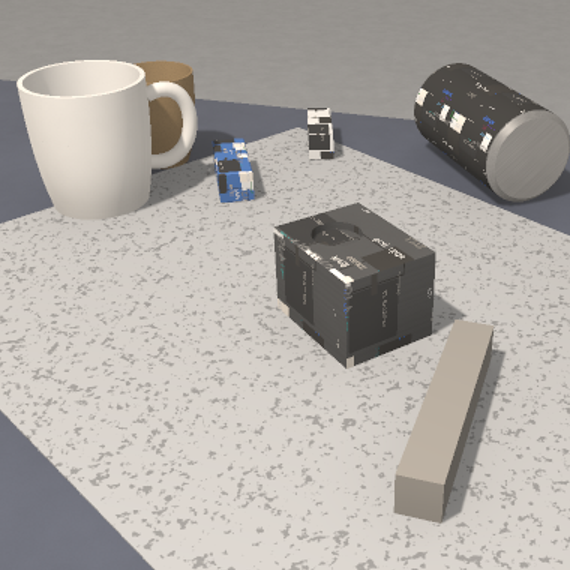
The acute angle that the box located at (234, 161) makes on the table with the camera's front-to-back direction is 6°.
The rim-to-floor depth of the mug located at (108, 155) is 0.082 metres.
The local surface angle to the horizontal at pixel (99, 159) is 86°.
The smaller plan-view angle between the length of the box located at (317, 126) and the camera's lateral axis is 90°.
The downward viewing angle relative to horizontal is 31°.
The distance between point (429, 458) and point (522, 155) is 0.290 metres.
